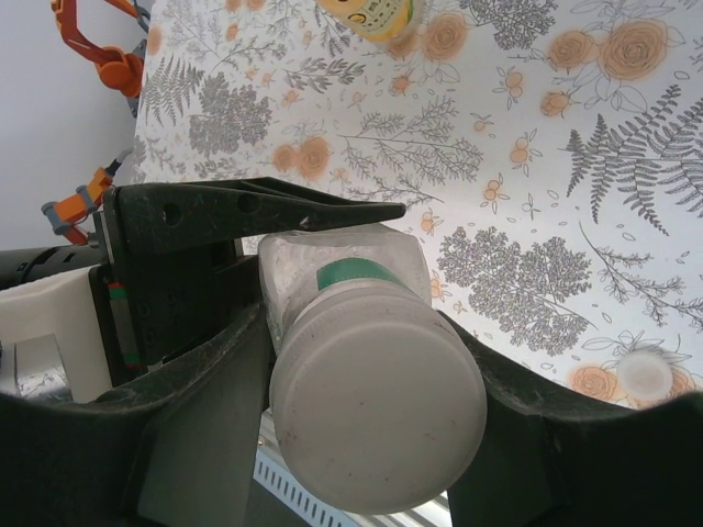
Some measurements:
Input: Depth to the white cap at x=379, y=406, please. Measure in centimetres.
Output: 8.6 cm
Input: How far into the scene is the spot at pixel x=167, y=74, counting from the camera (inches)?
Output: 24.1 in
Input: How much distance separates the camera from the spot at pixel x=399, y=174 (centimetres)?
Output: 40.3 cm
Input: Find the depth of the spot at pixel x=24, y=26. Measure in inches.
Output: 22.7 in
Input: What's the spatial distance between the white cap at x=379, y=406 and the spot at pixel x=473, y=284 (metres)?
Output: 0.295 m
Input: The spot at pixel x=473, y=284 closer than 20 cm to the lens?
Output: No
